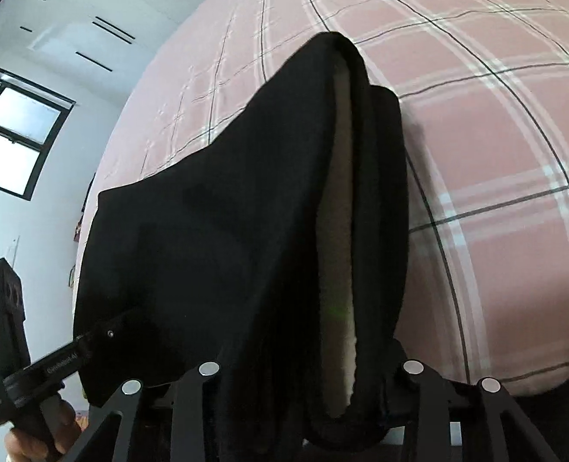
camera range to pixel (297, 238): 0.099 meters
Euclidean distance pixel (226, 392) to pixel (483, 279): 0.115 meters
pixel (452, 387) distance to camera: 0.061 meters
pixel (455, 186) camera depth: 0.113 meters
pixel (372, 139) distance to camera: 0.109 meters
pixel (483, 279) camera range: 0.095 meters
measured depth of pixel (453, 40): 0.131 meters
